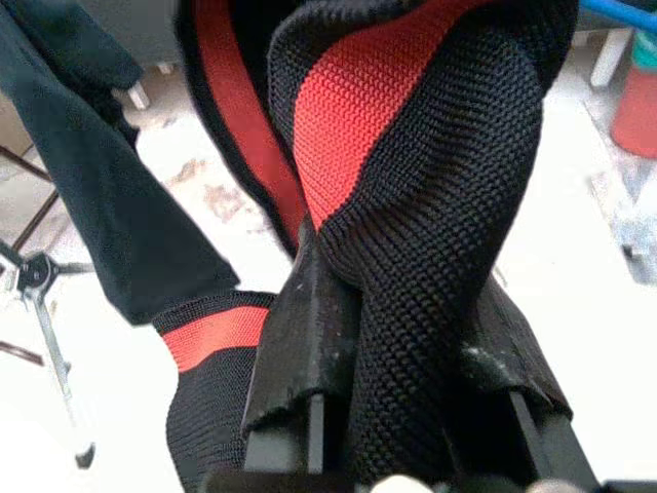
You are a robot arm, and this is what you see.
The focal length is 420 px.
Comparing pixel (x=170, y=319) with pixel (x=99, y=478), the nearer to the camera is pixel (x=170, y=319).
From the camera's viewpoint, the closer of pixel (x=224, y=207) and pixel (x=123, y=392) is pixel (x=123, y=392).
The nearer to the camera, of pixel (x=119, y=444) and pixel (x=170, y=425), is pixel (x=170, y=425).
